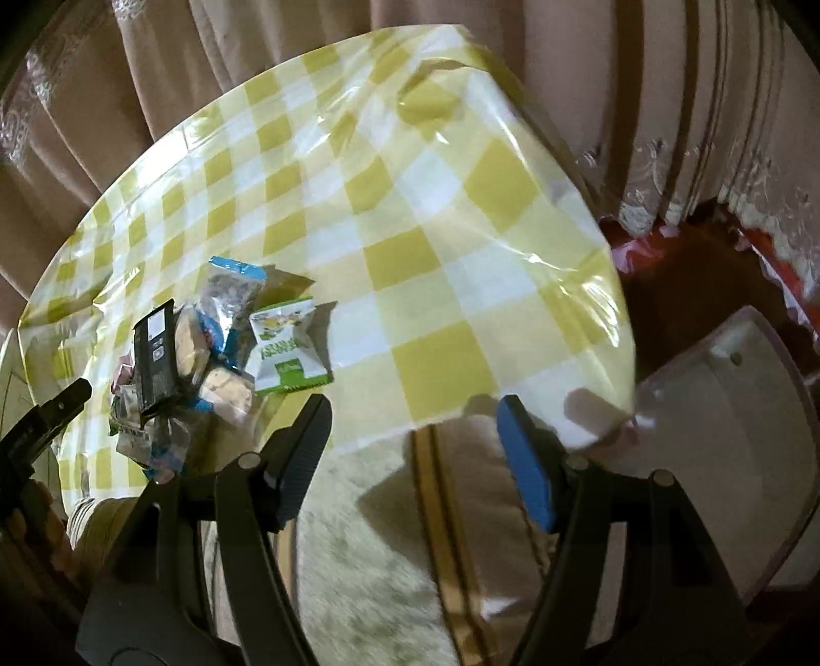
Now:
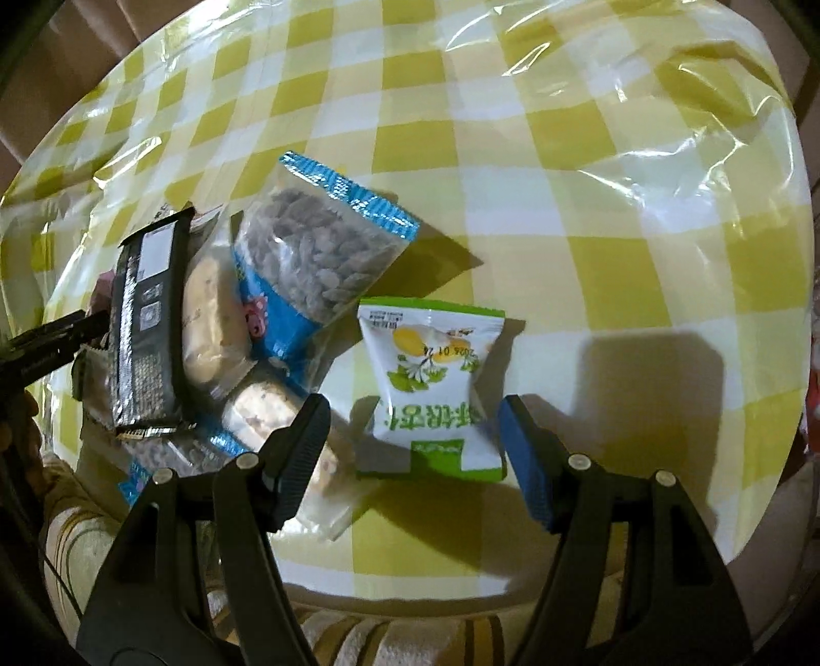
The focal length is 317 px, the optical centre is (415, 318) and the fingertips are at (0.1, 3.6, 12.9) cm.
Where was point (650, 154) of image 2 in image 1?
[410, 171]
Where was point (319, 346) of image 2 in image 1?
[241, 343]
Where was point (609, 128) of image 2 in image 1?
[388, 169]
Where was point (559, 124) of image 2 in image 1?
[363, 181]
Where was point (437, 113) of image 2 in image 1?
[297, 206]
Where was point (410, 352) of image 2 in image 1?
[270, 326]
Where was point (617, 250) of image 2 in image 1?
[395, 242]
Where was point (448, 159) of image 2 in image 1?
[301, 233]
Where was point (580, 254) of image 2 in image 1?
[370, 254]
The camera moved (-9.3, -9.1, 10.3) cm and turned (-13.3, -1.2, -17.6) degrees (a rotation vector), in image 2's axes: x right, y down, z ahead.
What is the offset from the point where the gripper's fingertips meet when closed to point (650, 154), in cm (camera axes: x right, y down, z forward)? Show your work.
Same point in image 1: (410, 171)
Lens distortion: too large to triangulate
Depth ≈ 13.6 cm
Right of the camera ≈ 14.6 cm
Down from the camera ≈ -10.3 cm
Offset = (right, down, depth) - fingertips = (14.6, -10.3, 13.6) - (0.1, 3.6, 12.9) = (14.5, -13.9, 0.7) cm
Between the fingers? no
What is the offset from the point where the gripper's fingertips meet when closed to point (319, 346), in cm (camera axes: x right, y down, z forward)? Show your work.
Same point in image 1: (241, 343)
Lens distortion: significant, but it mostly cancels in the depth
Without the rotation = (241, 343) rotated by (13.3, 1.2, 17.6) degrees = (257, 216)
Disparity in y = 216 - 346 = -130 px
Pixels from centre = 216 - 318 = -102 px
Depth = (focal length × move down - pixels from centre × move ahead) / disparity = (317 × (-9.1) - (-102) × 10.3) / (-130) = (-2884.7 - (-1050.6)) / (-130) = -1834.1 / (-130) = 14.1 cm
Right of the camera = (x - centre x) × depth / focal length = (319 - 415) × 14.1 / 317 = -4.3 cm
Down from the camera = (y - centre y) × depth / focal length = (346 - 318) × 14.1 / 317 = 1.2 cm
Offset = (right, down, depth) - fingertips = (-4.3, 1.2, 14.1) - (0.1, 3.6, 12.9) = (-4.4, -2.4, 1.2) cm
Between the fingers? no
